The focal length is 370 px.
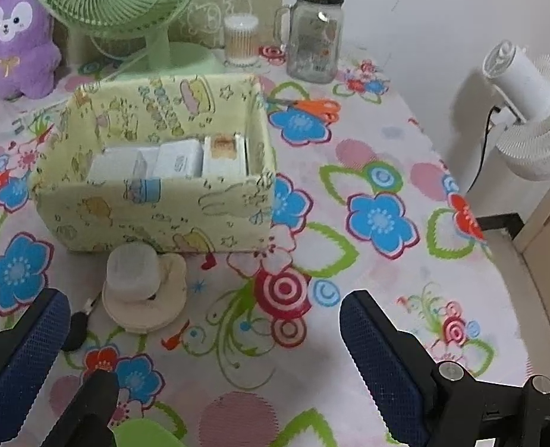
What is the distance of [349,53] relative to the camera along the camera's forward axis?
23.74 inches

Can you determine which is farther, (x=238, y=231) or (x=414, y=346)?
(x=238, y=231)

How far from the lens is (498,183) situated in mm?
1108

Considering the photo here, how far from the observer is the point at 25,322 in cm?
8.1

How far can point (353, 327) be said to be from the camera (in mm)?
111

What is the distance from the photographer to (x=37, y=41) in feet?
1.401

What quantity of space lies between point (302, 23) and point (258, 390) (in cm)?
45.2

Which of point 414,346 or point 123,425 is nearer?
point 414,346

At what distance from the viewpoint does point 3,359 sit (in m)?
0.065

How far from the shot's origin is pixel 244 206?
280mm

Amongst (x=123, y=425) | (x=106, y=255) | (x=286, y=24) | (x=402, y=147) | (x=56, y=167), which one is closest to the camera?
(x=123, y=425)

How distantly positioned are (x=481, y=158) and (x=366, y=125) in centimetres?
40.2

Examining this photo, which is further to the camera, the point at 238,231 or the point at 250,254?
the point at 250,254

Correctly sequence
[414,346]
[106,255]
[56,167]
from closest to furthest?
[414,346] < [56,167] < [106,255]

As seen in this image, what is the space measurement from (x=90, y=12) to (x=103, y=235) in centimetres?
25.9

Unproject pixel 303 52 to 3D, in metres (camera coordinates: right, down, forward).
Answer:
(0.049, -0.242, 0.486)

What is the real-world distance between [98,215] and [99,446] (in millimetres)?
228

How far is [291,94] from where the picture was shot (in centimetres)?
50.4

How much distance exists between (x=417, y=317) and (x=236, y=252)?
0.178 m

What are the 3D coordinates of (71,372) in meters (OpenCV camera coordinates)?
(-0.160, 0.127, 0.249)

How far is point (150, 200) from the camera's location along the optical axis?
25.9 cm

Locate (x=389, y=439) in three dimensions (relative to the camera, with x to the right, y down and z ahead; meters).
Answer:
(0.097, 0.168, 0.242)

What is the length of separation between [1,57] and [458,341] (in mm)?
709
